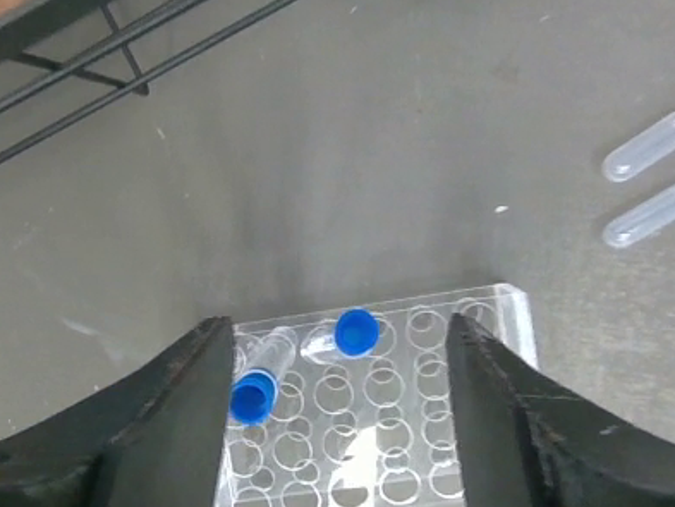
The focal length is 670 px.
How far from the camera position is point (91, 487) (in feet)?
0.226

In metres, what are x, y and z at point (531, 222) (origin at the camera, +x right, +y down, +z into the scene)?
(0.079, -0.013, 0.274)

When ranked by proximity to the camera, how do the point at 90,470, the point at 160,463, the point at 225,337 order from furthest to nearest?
the point at 225,337 → the point at 160,463 → the point at 90,470

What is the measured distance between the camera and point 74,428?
0.085 metres

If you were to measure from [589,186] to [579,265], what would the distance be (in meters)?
0.032

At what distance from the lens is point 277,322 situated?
0.283 m

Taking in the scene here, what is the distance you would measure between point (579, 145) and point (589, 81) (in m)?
0.026

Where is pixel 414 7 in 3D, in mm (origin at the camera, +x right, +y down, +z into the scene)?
(31, -100, 271)

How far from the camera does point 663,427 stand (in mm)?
276

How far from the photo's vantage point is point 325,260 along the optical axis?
28.0cm

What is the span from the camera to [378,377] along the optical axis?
10.99 inches

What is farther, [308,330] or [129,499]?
[308,330]

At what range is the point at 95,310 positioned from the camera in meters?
0.287

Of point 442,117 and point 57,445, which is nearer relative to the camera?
point 57,445

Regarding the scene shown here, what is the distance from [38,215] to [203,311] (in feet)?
0.269

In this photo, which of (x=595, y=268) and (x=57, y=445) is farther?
(x=595, y=268)

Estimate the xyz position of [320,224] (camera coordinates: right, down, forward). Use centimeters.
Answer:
(-0.7, -1.2, 27.9)

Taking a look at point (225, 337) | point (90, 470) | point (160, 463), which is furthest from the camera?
point (225, 337)

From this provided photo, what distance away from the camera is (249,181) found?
0.917ft

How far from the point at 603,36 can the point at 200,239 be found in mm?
184

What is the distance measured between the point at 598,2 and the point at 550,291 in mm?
118

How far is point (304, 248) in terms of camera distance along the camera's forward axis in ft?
0.918

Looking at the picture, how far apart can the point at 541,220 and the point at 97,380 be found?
200mm
